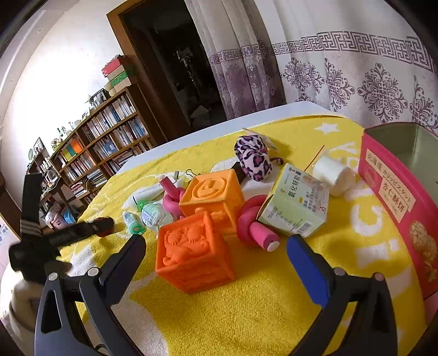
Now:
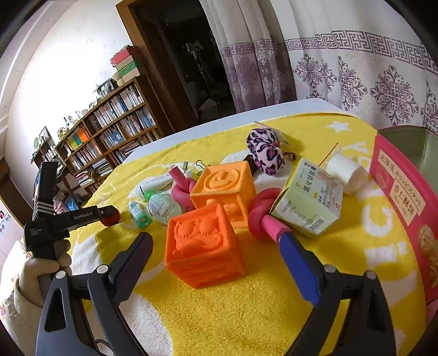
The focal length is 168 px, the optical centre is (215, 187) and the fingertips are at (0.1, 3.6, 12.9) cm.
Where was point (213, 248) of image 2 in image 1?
[201, 254]
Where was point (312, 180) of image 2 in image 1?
[297, 185]
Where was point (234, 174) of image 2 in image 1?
[221, 182]
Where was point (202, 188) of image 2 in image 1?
[190, 197]
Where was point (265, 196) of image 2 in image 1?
[253, 202]
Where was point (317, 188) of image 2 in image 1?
[302, 193]
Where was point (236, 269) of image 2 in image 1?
[225, 273]
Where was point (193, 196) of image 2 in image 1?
[182, 205]
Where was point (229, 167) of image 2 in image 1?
[216, 175]
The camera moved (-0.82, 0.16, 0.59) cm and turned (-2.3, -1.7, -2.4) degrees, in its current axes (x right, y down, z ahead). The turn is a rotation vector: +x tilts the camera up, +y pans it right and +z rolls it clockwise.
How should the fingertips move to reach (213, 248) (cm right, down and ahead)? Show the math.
Match in image 1: (201, 254)
Lens distortion: too large to triangulate
Depth ≈ 11.1 cm
Right of the camera ≈ -0.2 cm
Down from the camera ≈ 4.2 cm
From the fingertips = (right, down, depth) − fingertips = (-0.2, 4.2, 11.1) − (0.1, 3.6, 12.9) = (-0.3, 0.6, -1.8) cm
Between the fingers? yes
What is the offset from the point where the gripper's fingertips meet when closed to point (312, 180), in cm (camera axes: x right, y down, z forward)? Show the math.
Match in image 1: (297, 185)
Lens distortion: too large to triangulate
Depth ≈ 12.1 cm
Right of the camera ≈ 7.9 cm
Down from the camera ≈ -0.6 cm
From the fingertips = (right, down, depth) − fingertips = (7.9, -0.6, 12.1) − (0.1, 3.6, 12.9) = (7.8, -4.2, -0.8) cm
Between the fingers? no
